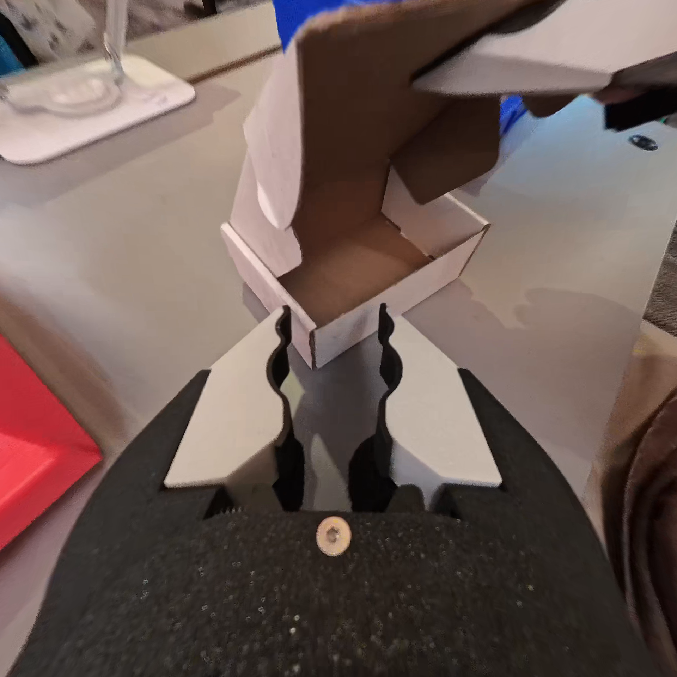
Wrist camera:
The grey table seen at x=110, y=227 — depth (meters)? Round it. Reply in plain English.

Looks like 0.26 metres.

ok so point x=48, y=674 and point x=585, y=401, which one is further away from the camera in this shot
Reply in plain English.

Point x=585, y=401 lies farther out.

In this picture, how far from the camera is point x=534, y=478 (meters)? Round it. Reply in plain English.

About 0.06 metres from the camera.

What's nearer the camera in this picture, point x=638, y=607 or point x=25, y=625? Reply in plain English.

It's point x=25, y=625.

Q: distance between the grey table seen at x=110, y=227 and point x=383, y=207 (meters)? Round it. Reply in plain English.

~0.25 metres

